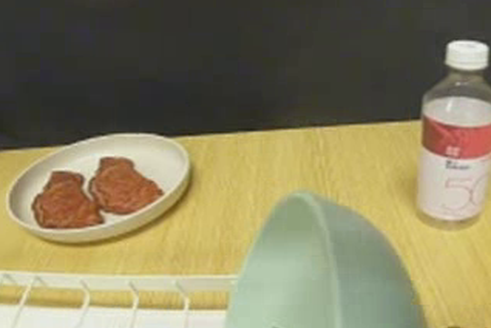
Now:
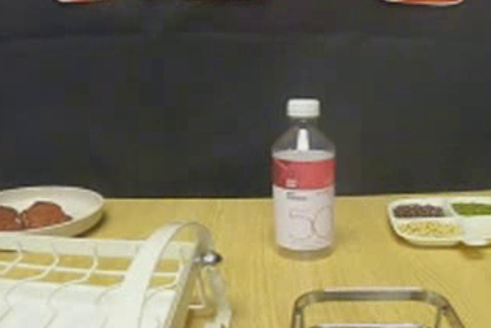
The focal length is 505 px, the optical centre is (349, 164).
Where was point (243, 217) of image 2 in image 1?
[356, 156]
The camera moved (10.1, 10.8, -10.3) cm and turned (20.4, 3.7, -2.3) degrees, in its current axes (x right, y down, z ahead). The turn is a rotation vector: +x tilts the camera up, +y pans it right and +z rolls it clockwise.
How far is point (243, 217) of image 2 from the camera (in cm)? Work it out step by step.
In image 1: (356, 156)
Lens distortion: too large to triangulate
Estimated depth ≈ 61.8 cm
